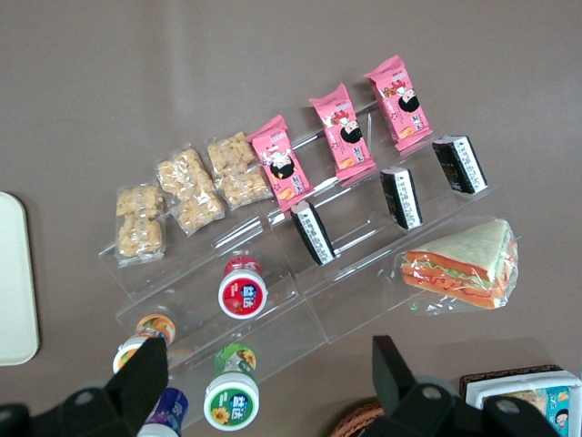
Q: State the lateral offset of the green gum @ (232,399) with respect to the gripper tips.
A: 5.4 centimeters left
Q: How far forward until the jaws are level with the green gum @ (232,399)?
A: 17.4 centimeters
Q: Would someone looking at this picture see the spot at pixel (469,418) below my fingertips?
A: yes
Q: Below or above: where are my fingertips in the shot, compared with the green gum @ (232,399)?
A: above
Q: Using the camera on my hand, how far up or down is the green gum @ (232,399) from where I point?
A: 14.9 centimeters down
